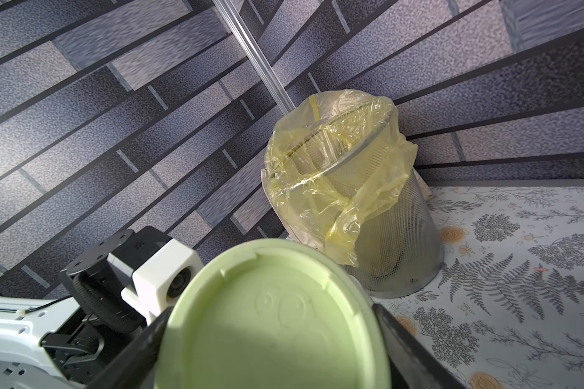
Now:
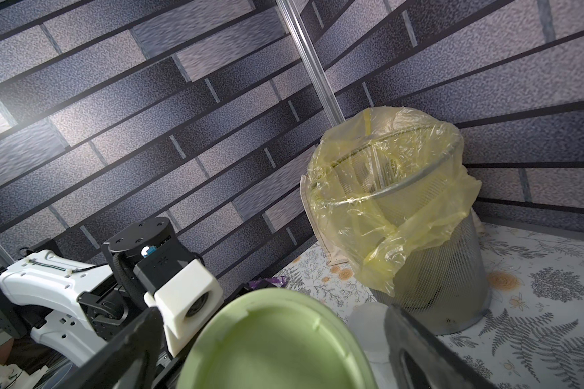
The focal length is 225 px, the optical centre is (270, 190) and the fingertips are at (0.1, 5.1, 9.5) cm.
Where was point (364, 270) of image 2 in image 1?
[327, 247]
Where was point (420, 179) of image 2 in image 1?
[363, 149]
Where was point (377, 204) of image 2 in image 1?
[329, 180]
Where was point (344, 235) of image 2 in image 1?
[305, 218]
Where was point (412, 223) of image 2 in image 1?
[362, 192]
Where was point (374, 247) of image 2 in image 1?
[332, 222]
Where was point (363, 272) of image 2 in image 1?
[326, 249]
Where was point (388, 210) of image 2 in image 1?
[340, 184]
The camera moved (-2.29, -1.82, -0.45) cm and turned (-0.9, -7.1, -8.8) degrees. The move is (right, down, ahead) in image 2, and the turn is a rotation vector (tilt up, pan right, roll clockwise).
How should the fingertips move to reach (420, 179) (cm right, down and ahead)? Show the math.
In image 1: (363, 149)
Lens distortion: small, but non-square pixels can throw off triangulation
Depth by eye ≈ 26.9 cm
Right of the camera = (x − centre x) × depth ÷ focal length = (420 − 270) × 26.9 ÷ 225 = 17.9 cm
Down from the camera = (y − centre y) × depth ÷ focal length = (179 − 190) × 26.9 ÷ 225 = -1.3 cm
Offset = (right, down, depth) − fingertips = (17.9, -1.3, 26.9) − (0.1, 5.1, 9.5) = (17.8, -6.4, 17.4) cm
Would closing now pinch that exact spot? no
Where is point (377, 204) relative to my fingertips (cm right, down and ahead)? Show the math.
In image 1: (329, 180)
Lens distortion: small
Corrected for the turn = (329, 180) rotated by (0.9, 7.1, 8.8) degrees = (361, 188)
Shift in x = 361 − 377 = -16 px
Pixels from centre = 361 − 270 = 91 px
Depth = (focal length × move right − pixels from centre × move ahead) ÷ shift = (225 × (-2.29) − 91 × (-0.45)) ÷ (-16) = (-515.25 − (-40.95)) ÷ (-16) = -474.3 ÷ (-16) = 29.6 cm
Right of the camera = (x − centre x) × depth ÷ focal length = (377 − 270) × 29.6 ÷ 225 = 14.1 cm
Down from the camera = (y − centre y) × depth ÷ focal length = (204 − 190) × 29.6 ÷ 225 = 1.8 cm
Offset = (right, down, depth) − fingertips = (14.1, 1.8, 29.6) − (0.1, 5.1, 9.5) = (14.0, -3.3, 20.1) cm
Would closing now pinch that exact spot? no
